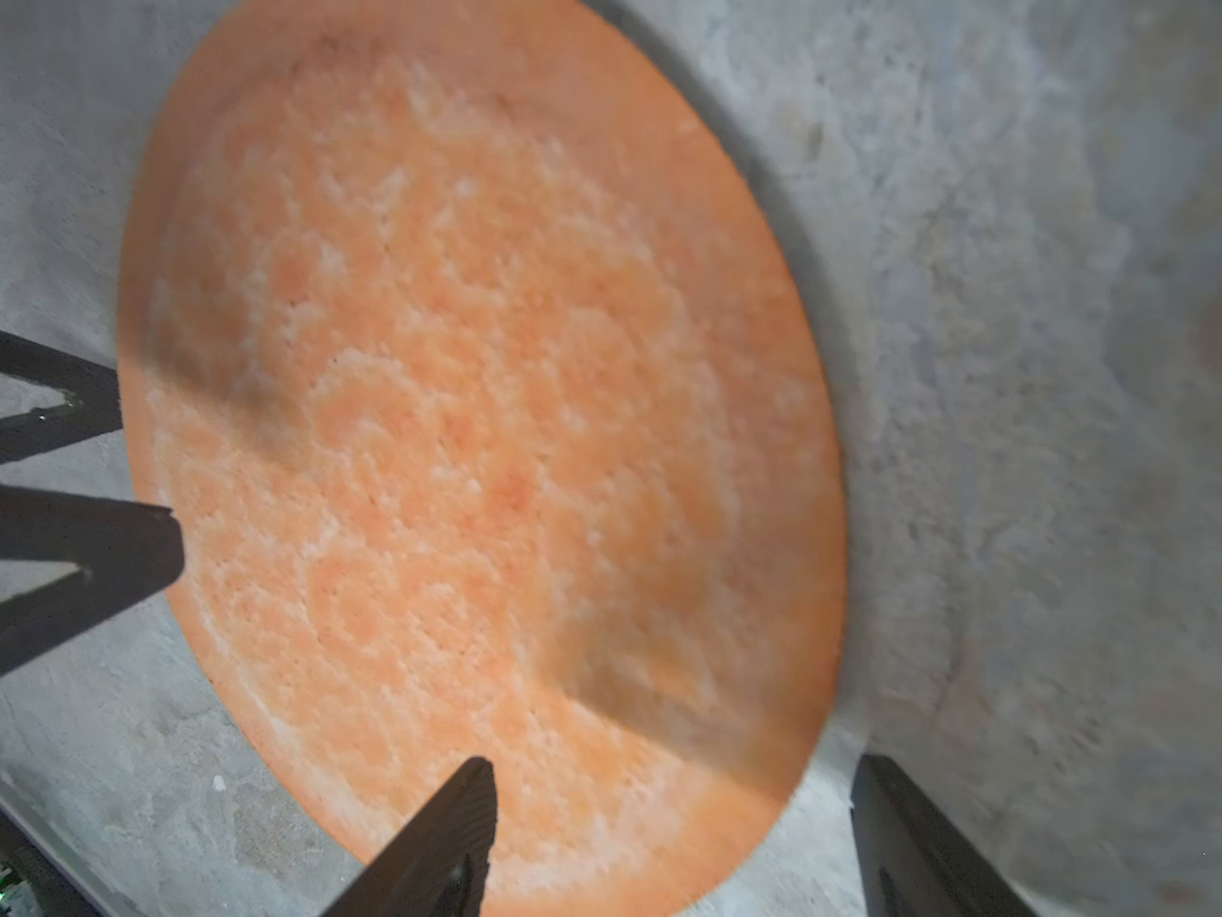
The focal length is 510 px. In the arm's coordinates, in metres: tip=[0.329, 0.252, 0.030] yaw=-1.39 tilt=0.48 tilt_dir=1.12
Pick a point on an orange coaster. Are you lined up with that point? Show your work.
Orange coaster: pixel (478, 418)
Going straight down, the gripper lands at: (697, 740)
Offset right in the picture: about -0.047 m
Offset up in the picture: about 0.059 m
Picture right, in the arm's axes = (cos(yaw), sin(yaw)) = (cos(-1.39), sin(-1.39)) = (0.180, -0.984)
Picture up, in the arm's axes = (-sin(yaw), cos(yaw)) = (0.984, 0.180)
Move = offset right * picture right + offset up * picture up = -0.047 * (0.180, -0.984) + 0.059 * (0.984, 0.180) = (0.050, 0.057) m
New position = tip + move = (0.329, 0.252) + (0.050, 0.057) = (0.379, 0.309) m
Length of the move = sqrt(0.050^2 + 0.057^2) = 0.076 m
Lined up (within 0.02 m)? 0.076 >= 0.02, so no
